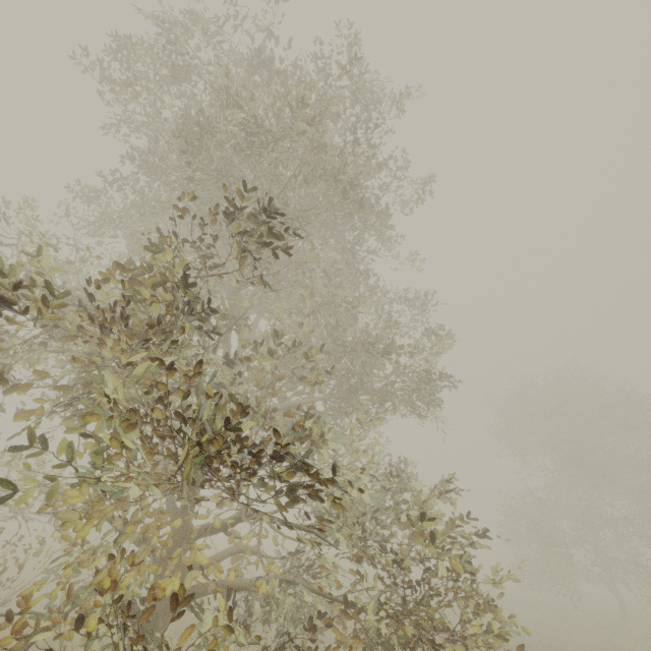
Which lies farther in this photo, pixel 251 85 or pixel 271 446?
pixel 251 85

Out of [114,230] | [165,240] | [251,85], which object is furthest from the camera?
[114,230]

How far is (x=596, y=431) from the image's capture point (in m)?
22.9

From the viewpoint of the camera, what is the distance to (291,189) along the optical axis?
6543mm

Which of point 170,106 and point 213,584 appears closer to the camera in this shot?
point 213,584

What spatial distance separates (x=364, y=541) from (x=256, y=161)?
24.5 feet

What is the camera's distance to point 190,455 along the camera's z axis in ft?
7.25

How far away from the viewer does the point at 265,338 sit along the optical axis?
526 cm

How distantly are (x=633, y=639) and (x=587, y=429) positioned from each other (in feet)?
41.0

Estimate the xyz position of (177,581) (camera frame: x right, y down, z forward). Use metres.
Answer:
(-0.94, 1.63, 2.07)

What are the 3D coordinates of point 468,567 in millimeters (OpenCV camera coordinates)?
(1587, 2683, 3615)

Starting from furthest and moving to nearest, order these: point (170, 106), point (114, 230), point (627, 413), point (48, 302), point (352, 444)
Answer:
point (627, 413) > point (114, 230) > point (170, 106) > point (352, 444) > point (48, 302)

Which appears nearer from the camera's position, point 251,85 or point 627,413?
point 251,85

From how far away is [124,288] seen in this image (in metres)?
2.74

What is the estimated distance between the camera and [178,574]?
2342 mm

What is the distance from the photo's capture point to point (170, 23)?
242 inches

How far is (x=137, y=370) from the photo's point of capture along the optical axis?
2.26 meters

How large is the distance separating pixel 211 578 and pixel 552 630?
18076 millimetres

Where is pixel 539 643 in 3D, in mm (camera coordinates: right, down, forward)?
(10407, 15450, 15820)

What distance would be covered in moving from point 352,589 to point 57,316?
499 centimetres

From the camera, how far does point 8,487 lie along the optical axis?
2.27 m
